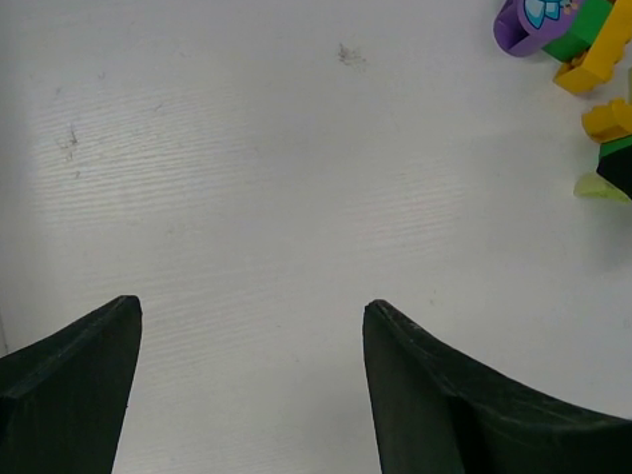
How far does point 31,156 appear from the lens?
1.061 ft

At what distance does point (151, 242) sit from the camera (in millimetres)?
334

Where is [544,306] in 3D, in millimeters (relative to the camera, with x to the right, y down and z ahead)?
(158, 49, 377)

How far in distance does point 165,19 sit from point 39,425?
319 mm

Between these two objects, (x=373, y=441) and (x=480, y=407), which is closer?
(x=480, y=407)

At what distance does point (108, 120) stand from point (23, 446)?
29.4cm

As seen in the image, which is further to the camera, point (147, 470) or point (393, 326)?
point (147, 470)

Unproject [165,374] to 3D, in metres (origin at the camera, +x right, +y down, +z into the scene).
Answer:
(-0.099, 0.090, 0.332)

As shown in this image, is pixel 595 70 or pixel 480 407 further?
pixel 595 70

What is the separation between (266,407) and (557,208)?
245 millimetres

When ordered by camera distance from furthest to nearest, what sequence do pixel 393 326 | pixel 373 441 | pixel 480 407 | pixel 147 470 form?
1. pixel 373 441
2. pixel 147 470
3. pixel 393 326
4. pixel 480 407

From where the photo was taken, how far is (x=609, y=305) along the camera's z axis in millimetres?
385

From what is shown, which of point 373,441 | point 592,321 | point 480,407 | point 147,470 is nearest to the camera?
point 480,407

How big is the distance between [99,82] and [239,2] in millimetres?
108

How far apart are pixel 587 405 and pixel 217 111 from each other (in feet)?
1.07

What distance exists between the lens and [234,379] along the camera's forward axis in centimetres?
34.0

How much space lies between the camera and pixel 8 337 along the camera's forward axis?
0.32 meters

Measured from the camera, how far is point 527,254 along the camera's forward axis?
0.38 m

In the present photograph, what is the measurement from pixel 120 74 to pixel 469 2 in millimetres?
246

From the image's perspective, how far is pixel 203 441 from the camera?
0.34 metres

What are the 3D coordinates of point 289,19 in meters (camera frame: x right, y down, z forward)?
(-0.019, -0.147, 0.356)

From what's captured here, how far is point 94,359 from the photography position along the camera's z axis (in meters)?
0.11

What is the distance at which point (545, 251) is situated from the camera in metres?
0.38
